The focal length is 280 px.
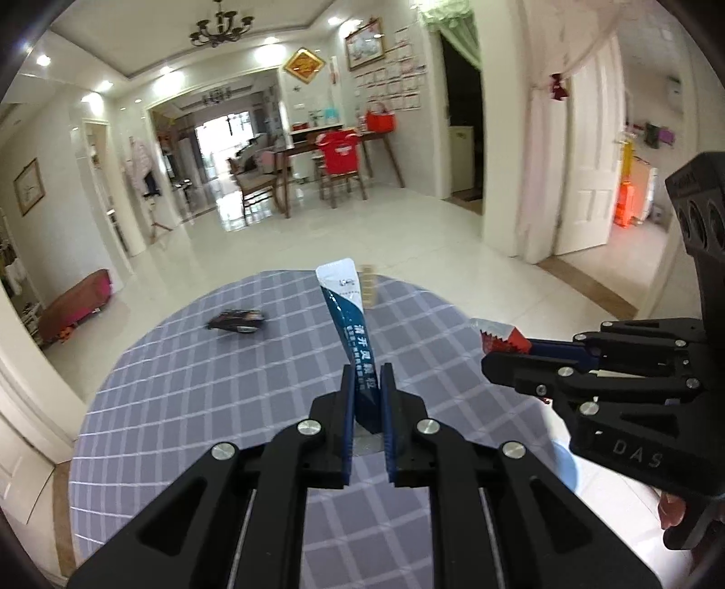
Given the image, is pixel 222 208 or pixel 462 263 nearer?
pixel 462 263

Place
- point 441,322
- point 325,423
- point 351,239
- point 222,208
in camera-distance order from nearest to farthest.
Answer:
1. point 325,423
2. point 441,322
3. point 351,239
4. point 222,208

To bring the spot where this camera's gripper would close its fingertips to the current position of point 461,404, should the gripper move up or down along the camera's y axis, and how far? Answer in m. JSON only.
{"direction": "down", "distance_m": 0.048}

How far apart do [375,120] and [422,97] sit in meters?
0.666

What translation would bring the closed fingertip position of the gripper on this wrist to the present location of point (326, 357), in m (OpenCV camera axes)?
(-0.036, 0.022, 0.138)

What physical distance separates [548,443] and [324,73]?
4651mm

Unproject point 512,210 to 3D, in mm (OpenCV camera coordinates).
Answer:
(885, -530, 1425)

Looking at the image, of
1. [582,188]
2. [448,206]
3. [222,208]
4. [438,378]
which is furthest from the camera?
[222,208]

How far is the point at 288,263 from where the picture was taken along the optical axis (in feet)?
6.068

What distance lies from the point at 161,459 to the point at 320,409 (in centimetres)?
23.1

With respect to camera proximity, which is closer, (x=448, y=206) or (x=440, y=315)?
(x=440, y=315)

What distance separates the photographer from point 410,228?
2.062 meters

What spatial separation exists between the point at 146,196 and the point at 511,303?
13.570 ft

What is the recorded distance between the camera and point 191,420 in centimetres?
22.0

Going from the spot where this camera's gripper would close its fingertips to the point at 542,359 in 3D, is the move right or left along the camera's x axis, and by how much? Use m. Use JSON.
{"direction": "right", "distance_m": 0.085}

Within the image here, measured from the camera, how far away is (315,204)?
281.4 cm

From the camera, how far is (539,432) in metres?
0.163

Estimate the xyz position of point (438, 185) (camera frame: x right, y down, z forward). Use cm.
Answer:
(72.5, -111.5, 247.2)

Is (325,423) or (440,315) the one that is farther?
(440,315)

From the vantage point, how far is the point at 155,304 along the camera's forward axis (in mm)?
1703

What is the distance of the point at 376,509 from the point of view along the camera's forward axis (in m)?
0.150

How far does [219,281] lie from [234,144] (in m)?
3.605

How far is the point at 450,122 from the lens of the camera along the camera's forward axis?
2.188 m

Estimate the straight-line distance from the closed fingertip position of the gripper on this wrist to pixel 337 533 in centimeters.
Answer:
12.2

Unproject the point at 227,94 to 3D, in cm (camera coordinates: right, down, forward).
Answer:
(-230.6, -348.7, 332.1)

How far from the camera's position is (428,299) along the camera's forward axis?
1.028ft

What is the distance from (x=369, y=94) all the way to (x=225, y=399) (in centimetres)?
357.1
